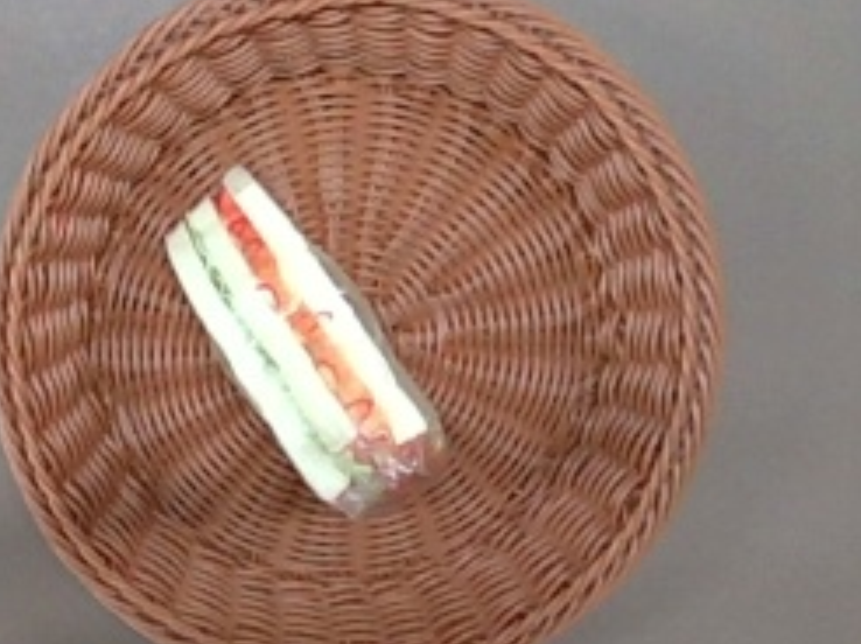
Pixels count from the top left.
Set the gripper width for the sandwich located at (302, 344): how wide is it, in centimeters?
about 5.4 centimeters
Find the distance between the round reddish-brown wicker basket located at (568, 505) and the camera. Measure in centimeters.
about 58.4 centimeters
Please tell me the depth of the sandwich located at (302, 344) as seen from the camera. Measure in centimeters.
about 49.9 centimeters
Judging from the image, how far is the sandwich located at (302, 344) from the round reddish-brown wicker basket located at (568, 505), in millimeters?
about 156 millimeters
